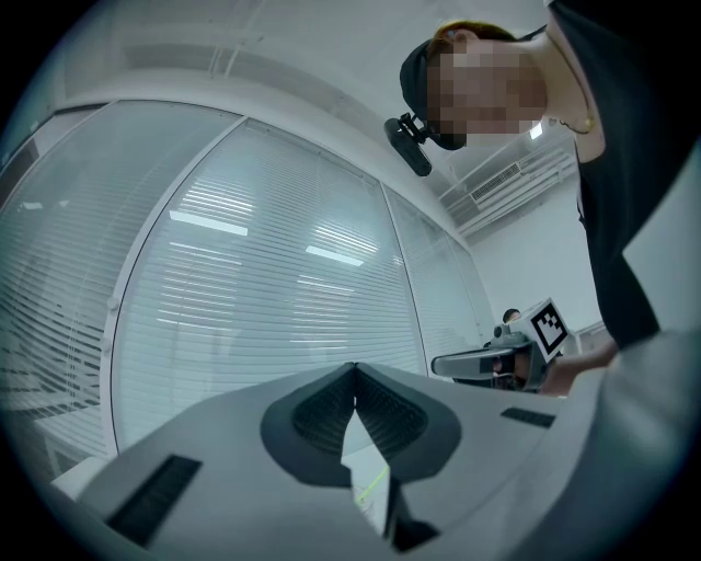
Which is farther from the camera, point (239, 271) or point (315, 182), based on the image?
point (315, 182)

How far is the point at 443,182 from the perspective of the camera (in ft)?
7.624

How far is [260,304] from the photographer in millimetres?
431

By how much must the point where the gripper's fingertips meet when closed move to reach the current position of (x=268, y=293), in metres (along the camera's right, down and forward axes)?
(-0.251, -0.012, 0.347)

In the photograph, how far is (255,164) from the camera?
59.9 cm

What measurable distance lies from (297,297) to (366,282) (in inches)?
12.40

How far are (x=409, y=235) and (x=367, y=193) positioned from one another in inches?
16.65

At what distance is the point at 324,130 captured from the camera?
109.1cm

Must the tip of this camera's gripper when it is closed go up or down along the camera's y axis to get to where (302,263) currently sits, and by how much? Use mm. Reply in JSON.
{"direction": "up", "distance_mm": 108}

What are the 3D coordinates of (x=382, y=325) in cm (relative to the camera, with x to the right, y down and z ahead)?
(13.1, 19.6, 66.7)

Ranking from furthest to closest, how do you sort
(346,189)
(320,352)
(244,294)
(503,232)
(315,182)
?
(503,232)
(346,189)
(315,182)
(320,352)
(244,294)

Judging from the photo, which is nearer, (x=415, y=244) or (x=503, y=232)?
(x=415, y=244)

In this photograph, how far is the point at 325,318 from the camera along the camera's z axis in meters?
0.535

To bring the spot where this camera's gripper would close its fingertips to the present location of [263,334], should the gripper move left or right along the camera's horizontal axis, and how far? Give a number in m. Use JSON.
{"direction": "left", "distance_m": 0.246}

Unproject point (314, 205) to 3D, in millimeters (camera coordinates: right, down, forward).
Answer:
(-167, -339, 713)

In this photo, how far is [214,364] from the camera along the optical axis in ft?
1.000

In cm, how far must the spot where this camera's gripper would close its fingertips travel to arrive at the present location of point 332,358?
43.6

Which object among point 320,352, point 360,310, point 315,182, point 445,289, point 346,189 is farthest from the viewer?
point 445,289

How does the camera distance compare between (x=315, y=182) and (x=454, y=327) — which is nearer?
(x=315, y=182)

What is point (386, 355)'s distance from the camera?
2.015 ft

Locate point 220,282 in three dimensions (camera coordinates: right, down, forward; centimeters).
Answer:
(-35.8, 0.8, 38.4)

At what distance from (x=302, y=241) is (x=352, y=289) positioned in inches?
10.46

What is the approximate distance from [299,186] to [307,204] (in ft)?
0.377

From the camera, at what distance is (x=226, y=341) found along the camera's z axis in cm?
34.3

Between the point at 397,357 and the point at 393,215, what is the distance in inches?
37.23

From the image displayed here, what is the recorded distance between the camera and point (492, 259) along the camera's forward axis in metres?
2.251

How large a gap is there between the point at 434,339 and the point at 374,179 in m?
1.227
